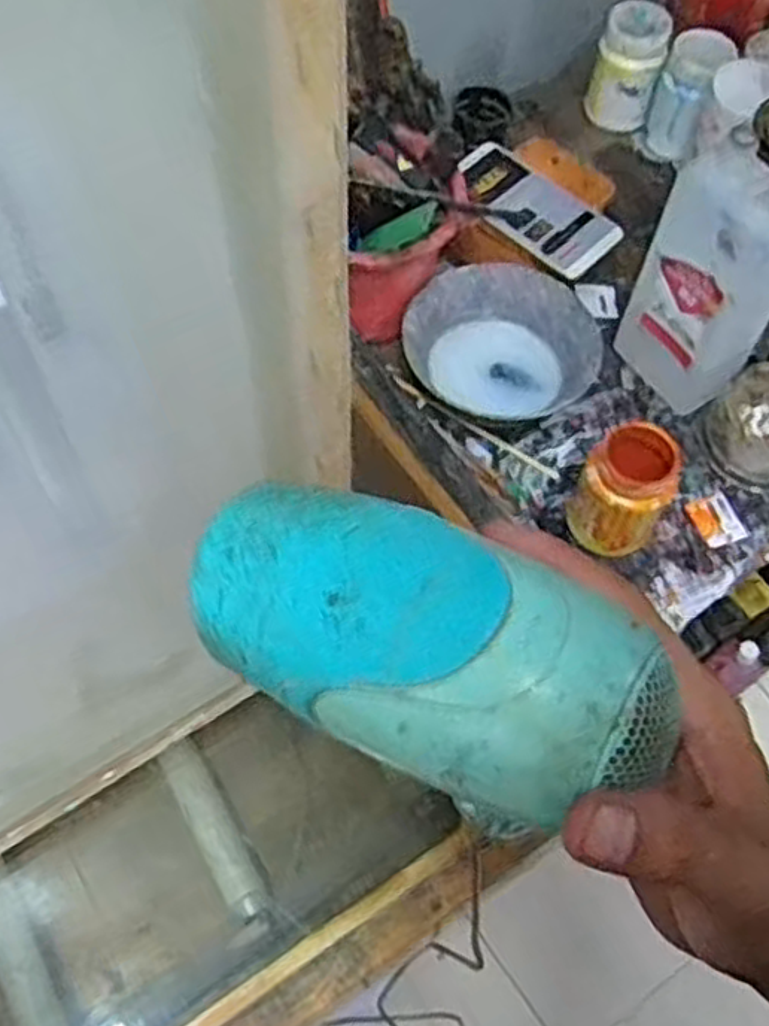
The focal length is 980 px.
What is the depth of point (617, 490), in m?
0.712
